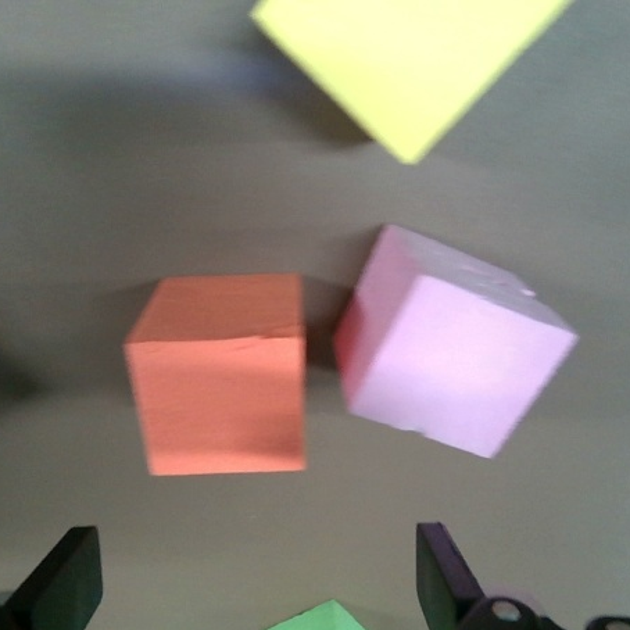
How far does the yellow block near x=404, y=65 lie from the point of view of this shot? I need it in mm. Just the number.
144

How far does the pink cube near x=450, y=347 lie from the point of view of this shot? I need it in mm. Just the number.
183

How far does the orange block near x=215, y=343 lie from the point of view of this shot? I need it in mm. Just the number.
182

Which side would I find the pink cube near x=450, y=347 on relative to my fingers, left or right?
right

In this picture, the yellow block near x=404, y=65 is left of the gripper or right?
right

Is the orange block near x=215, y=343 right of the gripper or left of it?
left

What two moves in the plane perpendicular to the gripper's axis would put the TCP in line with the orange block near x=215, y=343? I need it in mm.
left: 16 and up: 54

